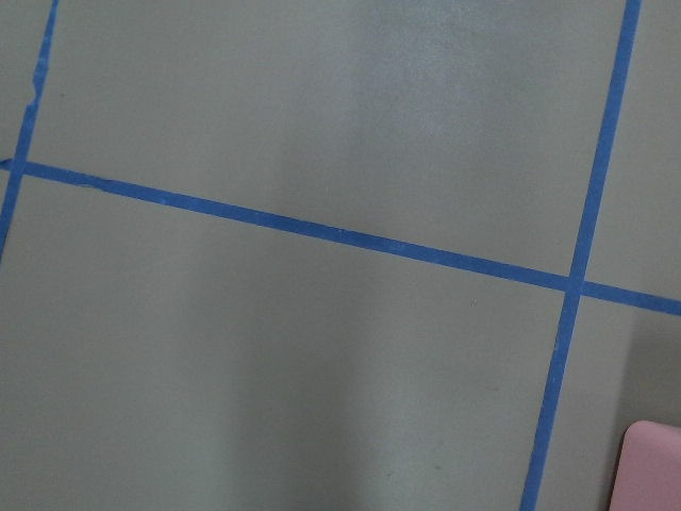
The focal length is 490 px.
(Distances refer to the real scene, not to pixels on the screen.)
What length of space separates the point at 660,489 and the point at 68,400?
37.4 cm

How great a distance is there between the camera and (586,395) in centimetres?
32.3

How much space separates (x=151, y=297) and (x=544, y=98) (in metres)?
0.302

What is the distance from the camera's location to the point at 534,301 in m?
0.327

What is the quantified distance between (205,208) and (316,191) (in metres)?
0.079

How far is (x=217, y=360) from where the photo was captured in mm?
339

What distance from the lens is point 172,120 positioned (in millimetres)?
348

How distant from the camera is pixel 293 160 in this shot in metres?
0.341

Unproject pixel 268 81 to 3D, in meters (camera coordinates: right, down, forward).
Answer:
(-0.051, -0.121, 0.344)

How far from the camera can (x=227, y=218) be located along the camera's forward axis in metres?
0.343

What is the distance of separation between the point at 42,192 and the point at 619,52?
413mm

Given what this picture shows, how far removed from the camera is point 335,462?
0.332 m

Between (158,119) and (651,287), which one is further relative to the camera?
(158,119)

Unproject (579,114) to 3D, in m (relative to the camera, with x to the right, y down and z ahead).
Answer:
(0.159, -0.094, 0.330)

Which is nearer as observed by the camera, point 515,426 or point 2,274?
point 515,426

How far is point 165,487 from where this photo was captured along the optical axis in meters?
0.337

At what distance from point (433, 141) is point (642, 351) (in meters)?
0.195

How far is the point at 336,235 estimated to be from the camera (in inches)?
13.28

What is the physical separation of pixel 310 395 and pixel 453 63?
24.7 centimetres

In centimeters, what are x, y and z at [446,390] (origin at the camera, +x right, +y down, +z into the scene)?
(7.0, 9.1, 32.9)

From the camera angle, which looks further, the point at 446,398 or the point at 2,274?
the point at 2,274
